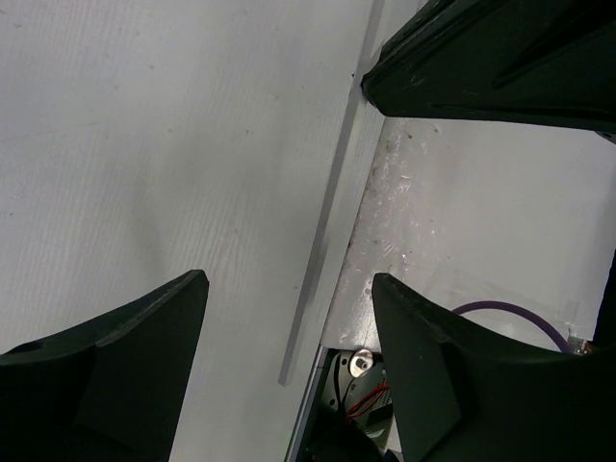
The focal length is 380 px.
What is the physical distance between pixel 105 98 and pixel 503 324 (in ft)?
1.69

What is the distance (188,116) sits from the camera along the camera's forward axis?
0.820 ft

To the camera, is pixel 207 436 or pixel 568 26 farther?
pixel 207 436

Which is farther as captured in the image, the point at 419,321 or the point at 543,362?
the point at 419,321

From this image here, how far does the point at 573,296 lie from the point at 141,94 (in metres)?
0.67

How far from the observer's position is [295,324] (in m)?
0.32

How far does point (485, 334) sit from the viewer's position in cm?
8.5

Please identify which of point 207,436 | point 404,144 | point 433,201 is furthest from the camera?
point 433,201

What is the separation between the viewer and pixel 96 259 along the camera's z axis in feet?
0.77

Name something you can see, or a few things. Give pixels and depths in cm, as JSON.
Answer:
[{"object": "chopstick", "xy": [327, 222], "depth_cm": 32.3}]

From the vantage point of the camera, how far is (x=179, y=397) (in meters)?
0.12

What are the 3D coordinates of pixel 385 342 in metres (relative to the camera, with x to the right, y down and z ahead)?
(0.027, 0.035, 0.126)

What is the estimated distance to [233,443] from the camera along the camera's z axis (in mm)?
311

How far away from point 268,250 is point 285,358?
0.10m

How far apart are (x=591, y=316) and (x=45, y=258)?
79.0 cm

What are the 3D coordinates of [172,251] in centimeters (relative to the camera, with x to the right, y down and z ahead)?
(-9.1, 1.0, 25.9)

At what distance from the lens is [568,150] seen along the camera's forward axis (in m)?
0.51

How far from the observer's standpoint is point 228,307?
288mm
